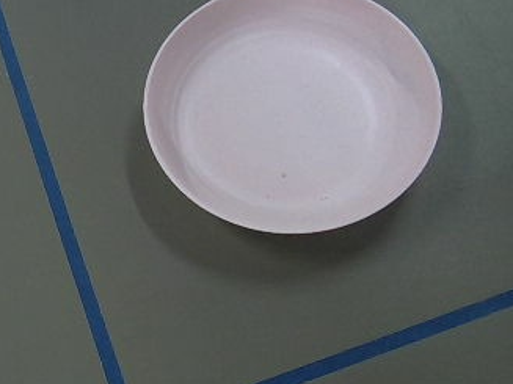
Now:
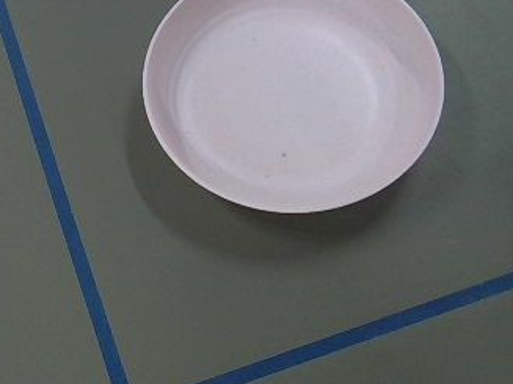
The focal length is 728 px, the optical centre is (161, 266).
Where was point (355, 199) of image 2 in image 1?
[355, 219]
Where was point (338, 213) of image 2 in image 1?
[338, 233]
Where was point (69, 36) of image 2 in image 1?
[71, 61]
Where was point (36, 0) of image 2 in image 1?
[38, 25]
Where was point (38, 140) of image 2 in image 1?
[41, 163]
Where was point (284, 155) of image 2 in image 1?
[284, 176]
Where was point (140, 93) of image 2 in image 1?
[141, 116]
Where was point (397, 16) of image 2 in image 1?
[395, 36]
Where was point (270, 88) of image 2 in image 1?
[270, 109]
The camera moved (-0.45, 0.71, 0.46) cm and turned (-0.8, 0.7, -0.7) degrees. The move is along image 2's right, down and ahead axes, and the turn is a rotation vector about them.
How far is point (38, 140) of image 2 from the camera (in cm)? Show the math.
Match in image 1: (41, 163)
Lens distortion: small
Corrected for the turn = (41, 163) rotated by (0.8, -0.7, 0.7) degrees = (33, 151)
Parallax in y = 151 - 140 = 11 px
Pixels from centre = 151 - 266 = -115 px
Depth = (focal length * move down - pixels from centre * move ahead) / parallax = (728 * 0.71 - (-115) * 0.46) / 11 = (516.88 - (-52.9)) / 11 = 569.78 / 11 = 51.8 cm
